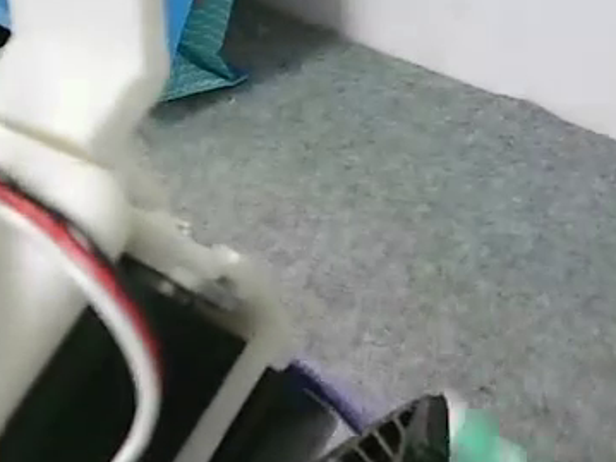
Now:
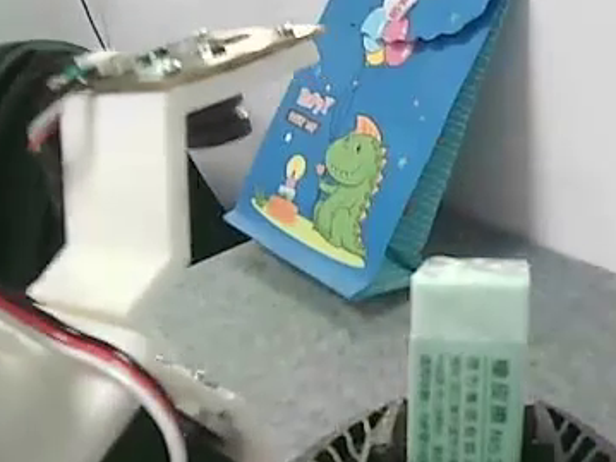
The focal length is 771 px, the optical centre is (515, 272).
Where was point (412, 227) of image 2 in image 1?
[206, 22]
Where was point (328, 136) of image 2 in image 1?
out of view
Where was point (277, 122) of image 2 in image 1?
out of view
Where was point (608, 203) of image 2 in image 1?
out of view
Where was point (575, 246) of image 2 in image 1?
[390, 41]
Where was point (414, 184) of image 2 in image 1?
out of view
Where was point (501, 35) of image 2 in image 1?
out of view
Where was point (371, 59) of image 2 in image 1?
out of view
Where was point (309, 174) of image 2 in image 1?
out of view
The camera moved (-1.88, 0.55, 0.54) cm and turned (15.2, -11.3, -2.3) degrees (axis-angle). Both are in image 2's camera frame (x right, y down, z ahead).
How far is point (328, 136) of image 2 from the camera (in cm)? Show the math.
Match in image 1: out of view, so can't triangulate
Estimated depth: about 59.8 cm
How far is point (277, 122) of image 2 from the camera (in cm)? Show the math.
Match in image 1: out of view, so can't triangulate
Estimated depth: about 63.6 cm
